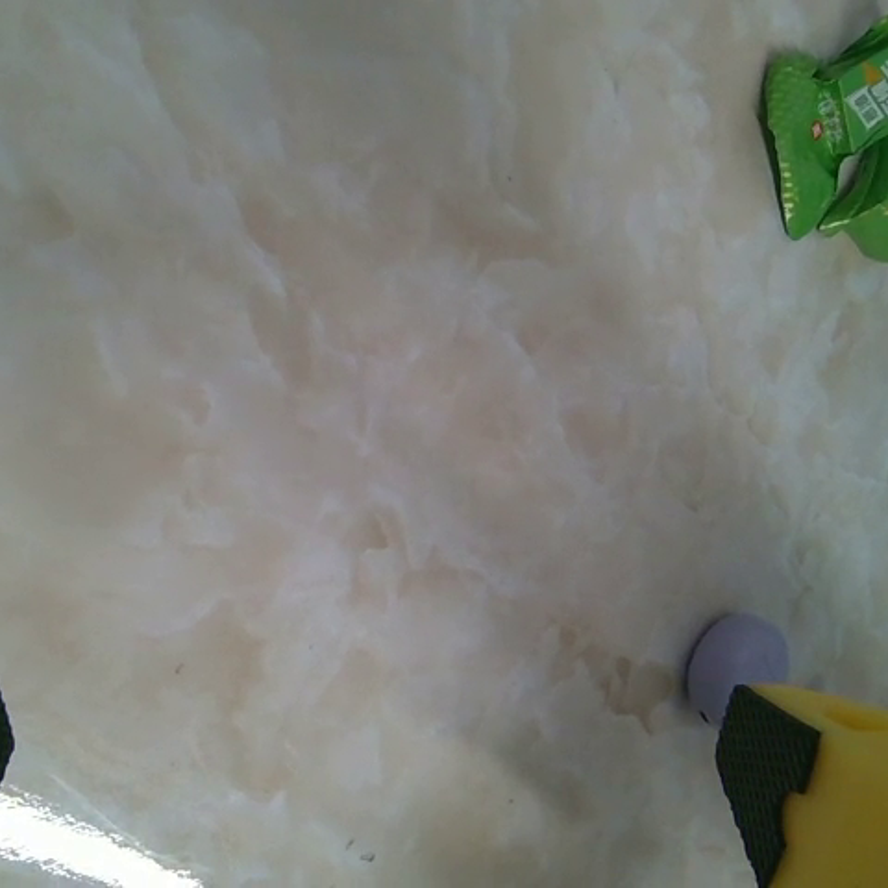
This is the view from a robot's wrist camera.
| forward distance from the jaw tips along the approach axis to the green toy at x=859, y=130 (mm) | 230 |
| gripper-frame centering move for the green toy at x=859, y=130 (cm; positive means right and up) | 18.8, 6.1 |
